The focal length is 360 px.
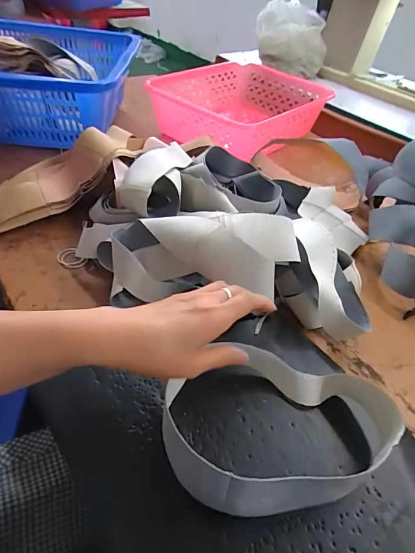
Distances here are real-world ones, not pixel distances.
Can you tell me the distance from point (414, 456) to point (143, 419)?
0.958 ft

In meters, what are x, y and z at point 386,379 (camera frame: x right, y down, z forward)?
(0.236, 0.135, 0.473)

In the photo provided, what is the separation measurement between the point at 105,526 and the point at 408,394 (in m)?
0.405

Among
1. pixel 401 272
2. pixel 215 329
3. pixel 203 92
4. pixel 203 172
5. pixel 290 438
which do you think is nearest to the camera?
pixel 215 329

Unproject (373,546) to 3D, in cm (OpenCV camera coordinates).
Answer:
(15.0, 24.3, 32.4)

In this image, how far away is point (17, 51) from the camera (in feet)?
2.329

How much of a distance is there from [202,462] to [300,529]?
0.118 metres

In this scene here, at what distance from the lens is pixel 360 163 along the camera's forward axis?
681mm

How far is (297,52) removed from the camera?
1067 millimetres

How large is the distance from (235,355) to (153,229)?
0.232m

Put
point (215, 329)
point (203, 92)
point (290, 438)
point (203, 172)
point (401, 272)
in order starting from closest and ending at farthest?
point (215, 329) < point (290, 438) < point (401, 272) < point (203, 172) < point (203, 92)

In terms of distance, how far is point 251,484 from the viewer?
0.970ft

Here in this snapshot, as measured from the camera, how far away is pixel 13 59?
2.339ft

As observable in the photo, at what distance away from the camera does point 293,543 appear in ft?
1.054

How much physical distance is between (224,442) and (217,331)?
0.468 feet

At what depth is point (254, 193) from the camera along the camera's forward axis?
0.712 m

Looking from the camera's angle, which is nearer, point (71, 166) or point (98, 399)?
point (98, 399)

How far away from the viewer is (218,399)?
410 mm

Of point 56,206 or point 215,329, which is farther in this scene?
point 56,206

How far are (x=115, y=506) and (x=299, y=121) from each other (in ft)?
2.878

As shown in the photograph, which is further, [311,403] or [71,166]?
[71,166]

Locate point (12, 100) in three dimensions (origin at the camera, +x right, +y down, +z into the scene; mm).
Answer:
(-370, -336, 700)

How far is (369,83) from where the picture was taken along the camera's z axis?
110.0 centimetres
